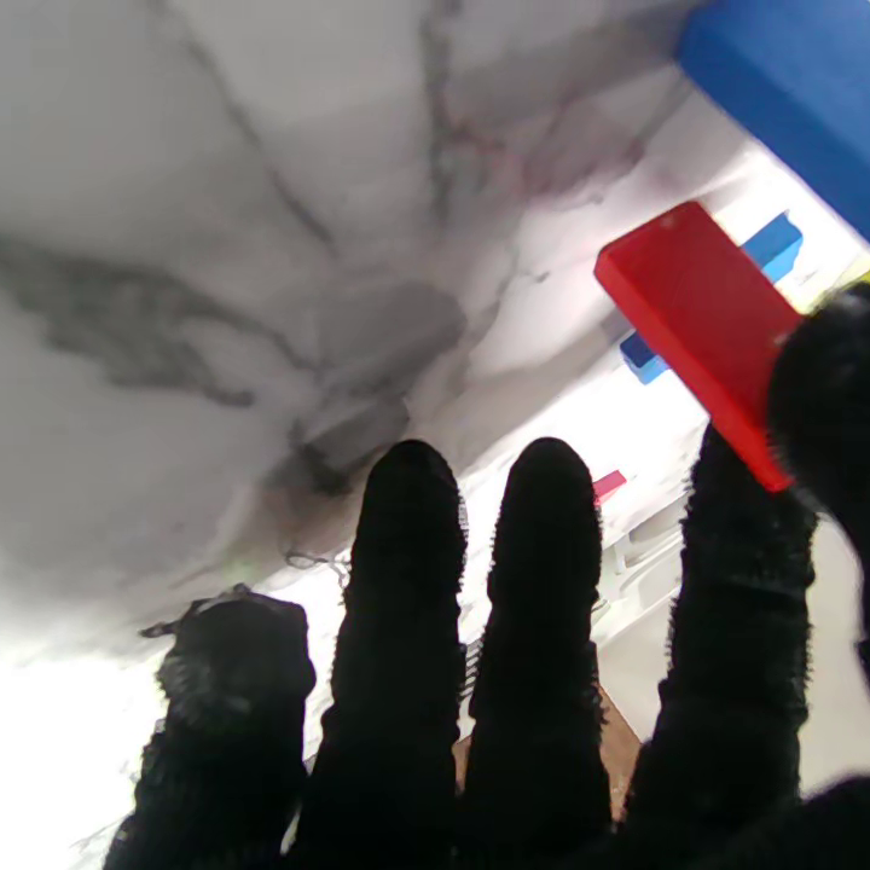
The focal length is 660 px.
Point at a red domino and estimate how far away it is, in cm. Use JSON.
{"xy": [691, 291], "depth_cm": 10.4}
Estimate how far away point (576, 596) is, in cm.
12.0
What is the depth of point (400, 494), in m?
0.107
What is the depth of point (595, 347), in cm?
13.6
